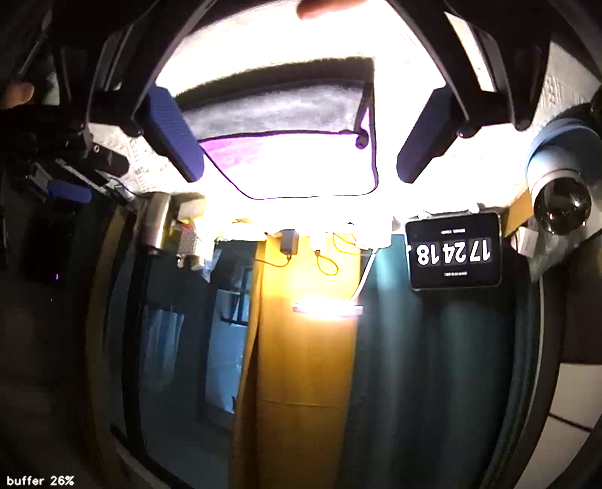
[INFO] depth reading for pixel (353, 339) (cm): 55
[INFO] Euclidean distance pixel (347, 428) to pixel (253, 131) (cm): 71
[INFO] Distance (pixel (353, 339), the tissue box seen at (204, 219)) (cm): 48
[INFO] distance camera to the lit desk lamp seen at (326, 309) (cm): 42
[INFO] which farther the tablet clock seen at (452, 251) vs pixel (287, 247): pixel (287, 247)
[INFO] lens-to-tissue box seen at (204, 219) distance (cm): 52
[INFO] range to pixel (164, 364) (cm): 117
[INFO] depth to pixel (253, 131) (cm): 32
